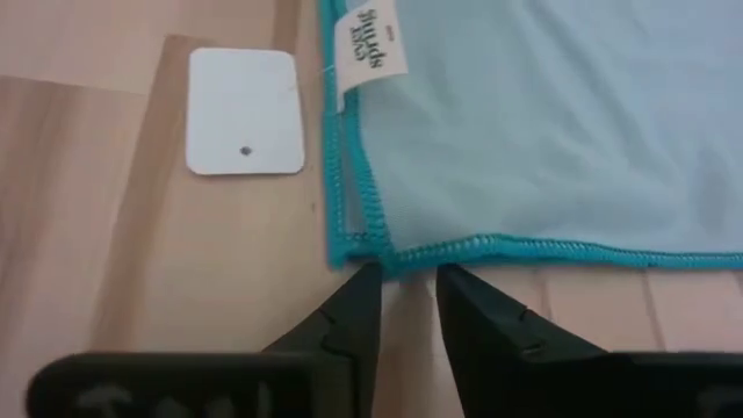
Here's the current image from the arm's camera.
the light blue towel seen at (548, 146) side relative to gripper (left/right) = right
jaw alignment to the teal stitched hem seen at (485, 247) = right 1 inch, up 0 inches
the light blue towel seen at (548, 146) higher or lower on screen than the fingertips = higher
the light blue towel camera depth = 6 inches
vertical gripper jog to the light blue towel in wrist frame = up 1 inch
